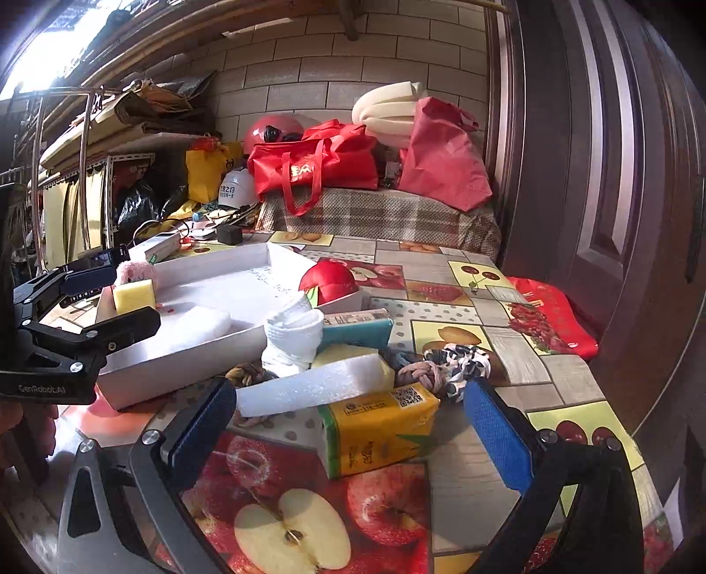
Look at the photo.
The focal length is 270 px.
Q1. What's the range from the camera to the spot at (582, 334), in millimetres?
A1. Estimated at 473 millimetres.

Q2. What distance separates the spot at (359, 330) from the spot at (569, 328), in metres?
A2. Around 0.593 metres.

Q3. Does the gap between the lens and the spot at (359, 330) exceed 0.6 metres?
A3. no

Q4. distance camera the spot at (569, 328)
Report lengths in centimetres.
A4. It's about 50.6 centimetres away.

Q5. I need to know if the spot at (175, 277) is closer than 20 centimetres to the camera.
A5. no

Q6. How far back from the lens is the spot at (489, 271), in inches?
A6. It's about 20.8 inches away.

